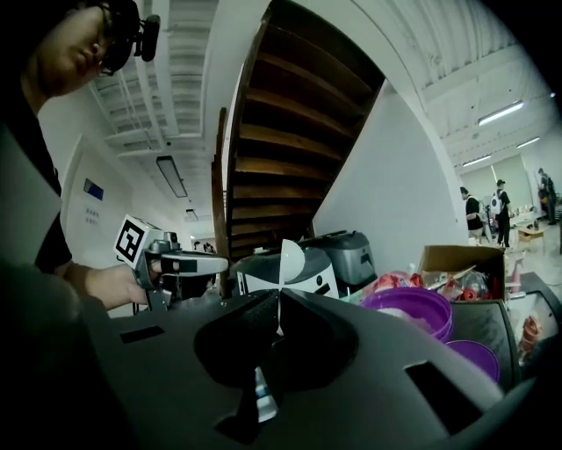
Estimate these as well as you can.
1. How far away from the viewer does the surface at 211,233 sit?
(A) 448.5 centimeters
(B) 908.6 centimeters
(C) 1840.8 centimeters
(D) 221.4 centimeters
A
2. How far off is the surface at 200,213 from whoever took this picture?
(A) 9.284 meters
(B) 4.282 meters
B
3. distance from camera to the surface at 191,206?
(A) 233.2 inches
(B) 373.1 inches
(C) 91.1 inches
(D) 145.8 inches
D
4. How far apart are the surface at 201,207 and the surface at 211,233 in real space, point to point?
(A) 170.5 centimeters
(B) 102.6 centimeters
B
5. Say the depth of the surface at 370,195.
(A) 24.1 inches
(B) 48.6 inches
B
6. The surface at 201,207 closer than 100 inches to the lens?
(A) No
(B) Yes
A
